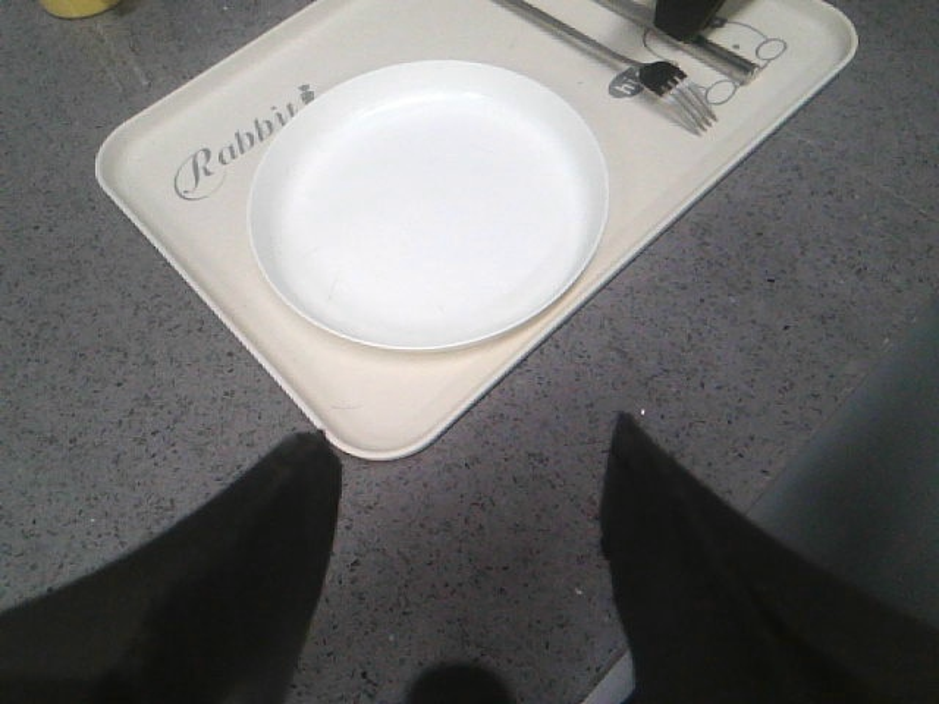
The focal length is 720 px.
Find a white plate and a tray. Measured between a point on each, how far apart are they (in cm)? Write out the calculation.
White plate: pixel (429, 204), depth ≈ 38.4 cm
Tray: pixel (178, 167), depth ≈ 41.2 cm
Difference in the image plane ≈ 14.6 cm
Depth difference = 41.2 − 38.4 = 2.8 cm
Total distance = √(difference in the image plane² + depth difference²) = √(14.6² + 2.8²) = 14.9 cm
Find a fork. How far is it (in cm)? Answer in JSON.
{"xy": [660, 77], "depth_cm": 40.2}
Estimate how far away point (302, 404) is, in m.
0.33
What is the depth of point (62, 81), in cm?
45.8
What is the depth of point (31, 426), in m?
0.34
